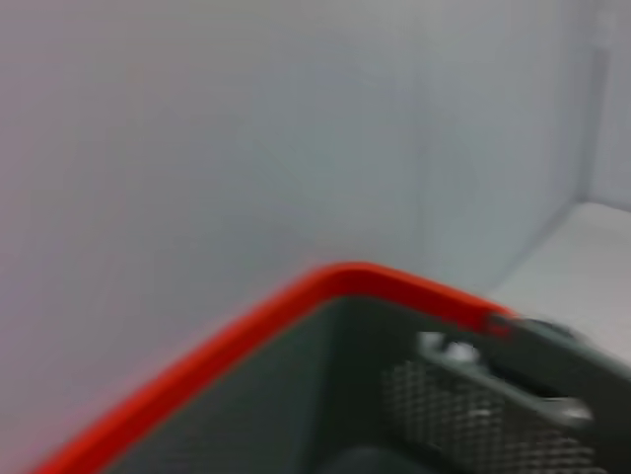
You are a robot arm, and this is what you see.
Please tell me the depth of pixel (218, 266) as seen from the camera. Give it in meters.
0.387m

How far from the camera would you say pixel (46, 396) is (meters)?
0.324m

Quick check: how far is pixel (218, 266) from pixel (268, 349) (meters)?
0.077m

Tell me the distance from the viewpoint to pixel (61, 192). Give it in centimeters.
29.5cm

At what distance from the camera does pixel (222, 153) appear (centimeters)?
36.1cm

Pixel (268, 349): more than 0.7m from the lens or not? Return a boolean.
false

